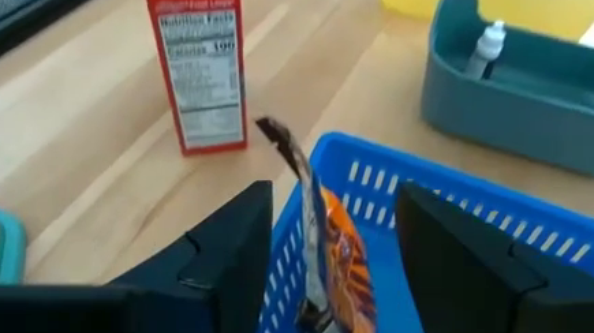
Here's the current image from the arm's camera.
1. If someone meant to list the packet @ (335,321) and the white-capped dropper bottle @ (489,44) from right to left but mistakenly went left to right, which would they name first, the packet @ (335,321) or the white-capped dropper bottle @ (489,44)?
The packet
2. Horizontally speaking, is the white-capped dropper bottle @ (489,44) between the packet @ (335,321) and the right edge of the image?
Yes
